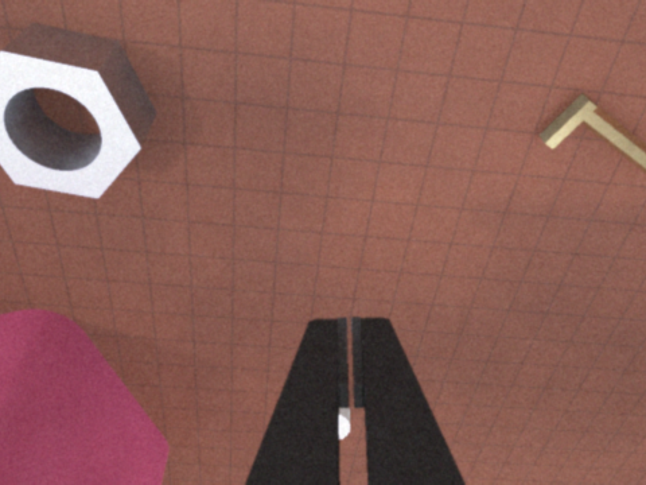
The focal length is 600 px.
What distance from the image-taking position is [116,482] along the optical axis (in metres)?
0.237

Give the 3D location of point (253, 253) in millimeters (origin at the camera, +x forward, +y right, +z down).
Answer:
(211, -24, 4)

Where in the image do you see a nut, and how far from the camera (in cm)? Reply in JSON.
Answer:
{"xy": [41, 138], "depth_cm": 17.1}

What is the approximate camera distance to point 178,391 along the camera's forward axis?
260 mm

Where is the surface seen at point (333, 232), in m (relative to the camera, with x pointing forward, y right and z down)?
(0.205, 0.003, -0.003)

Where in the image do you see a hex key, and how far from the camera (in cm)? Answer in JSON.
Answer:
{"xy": [607, 134], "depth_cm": 17.4}

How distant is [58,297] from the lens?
0.736ft

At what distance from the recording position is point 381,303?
226 millimetres

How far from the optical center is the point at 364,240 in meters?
0.207

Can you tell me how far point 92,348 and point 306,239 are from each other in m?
0.101

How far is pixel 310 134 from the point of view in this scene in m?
0.181

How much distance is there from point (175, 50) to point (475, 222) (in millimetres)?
109

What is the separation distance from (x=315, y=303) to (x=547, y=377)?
4.25 inches

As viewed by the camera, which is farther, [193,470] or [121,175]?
[193,470]

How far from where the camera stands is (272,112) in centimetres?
17.7

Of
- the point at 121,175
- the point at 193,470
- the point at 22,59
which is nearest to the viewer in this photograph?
the point at 22,59

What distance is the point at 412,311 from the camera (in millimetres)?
229

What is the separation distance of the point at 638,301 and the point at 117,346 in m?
0.203

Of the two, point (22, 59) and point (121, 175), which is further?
point (121, 175)
